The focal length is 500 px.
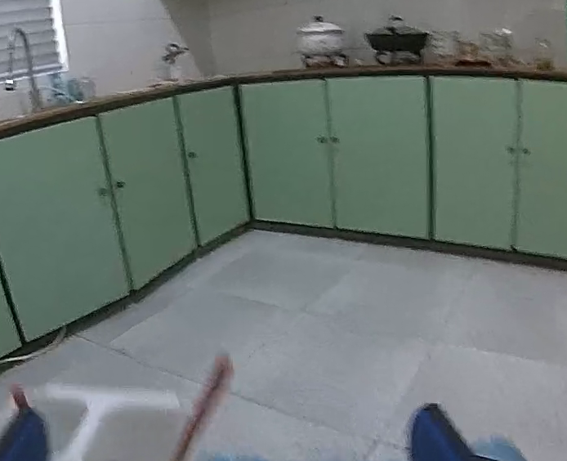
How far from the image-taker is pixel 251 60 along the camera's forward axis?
2.85m

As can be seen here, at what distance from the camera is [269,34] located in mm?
2732

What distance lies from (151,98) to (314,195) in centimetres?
87.8

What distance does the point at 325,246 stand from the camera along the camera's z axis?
228.9cm

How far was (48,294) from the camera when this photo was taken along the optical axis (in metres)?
1.55

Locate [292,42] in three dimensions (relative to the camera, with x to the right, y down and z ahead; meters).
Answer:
(0.065, -1.056, 2.683)

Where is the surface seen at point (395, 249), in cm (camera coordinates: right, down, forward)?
(49.4, 7.9, 216.8)

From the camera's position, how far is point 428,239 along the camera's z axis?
2.12 metres

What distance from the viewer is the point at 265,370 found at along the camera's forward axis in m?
1.40

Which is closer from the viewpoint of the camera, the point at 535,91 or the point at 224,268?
the point at 535,91

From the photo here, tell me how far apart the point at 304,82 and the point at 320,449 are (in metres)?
1.59

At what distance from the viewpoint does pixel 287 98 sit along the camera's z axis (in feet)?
7.35

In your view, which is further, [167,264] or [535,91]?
[167,264]

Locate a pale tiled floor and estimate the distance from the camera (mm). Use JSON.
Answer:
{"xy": [393, 337], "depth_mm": 1511}

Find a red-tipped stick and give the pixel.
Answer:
(200, 409)

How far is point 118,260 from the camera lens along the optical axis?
70.48 inches

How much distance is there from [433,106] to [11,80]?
5.315 ft

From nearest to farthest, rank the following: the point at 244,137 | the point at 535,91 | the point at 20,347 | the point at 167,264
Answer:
the point at 20,347, the point at 535,91, the point at 167,264, the point at 244,137

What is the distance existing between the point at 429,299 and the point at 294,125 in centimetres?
101.8
